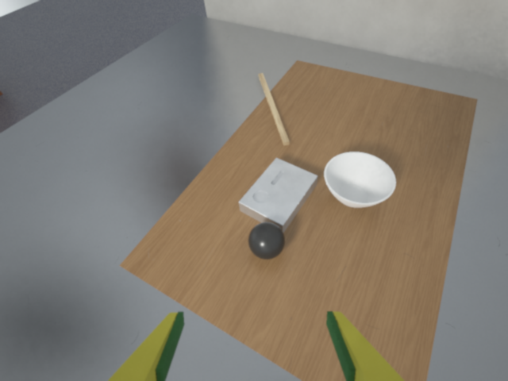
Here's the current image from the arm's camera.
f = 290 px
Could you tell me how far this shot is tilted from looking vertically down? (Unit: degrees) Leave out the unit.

38

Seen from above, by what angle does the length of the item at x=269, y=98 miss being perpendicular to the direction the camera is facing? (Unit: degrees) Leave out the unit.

79

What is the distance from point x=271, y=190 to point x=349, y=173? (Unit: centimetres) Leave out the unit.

11.0

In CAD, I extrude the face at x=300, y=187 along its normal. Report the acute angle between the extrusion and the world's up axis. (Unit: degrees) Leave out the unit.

0

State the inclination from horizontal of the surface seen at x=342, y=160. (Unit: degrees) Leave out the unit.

65

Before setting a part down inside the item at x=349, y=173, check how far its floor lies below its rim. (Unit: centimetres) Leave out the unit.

3.8

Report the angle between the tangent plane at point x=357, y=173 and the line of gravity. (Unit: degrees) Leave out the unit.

33

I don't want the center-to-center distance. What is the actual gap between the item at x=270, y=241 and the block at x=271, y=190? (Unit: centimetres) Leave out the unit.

0.6

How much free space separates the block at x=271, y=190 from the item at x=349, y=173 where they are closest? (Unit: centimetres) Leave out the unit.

1.6

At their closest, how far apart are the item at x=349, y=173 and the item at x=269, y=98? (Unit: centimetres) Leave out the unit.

9.6

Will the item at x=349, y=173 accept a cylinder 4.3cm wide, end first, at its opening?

Yes.

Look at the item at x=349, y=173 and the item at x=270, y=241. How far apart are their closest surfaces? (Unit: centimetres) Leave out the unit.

7.7

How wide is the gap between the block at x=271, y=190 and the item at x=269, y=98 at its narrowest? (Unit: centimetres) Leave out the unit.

4.8

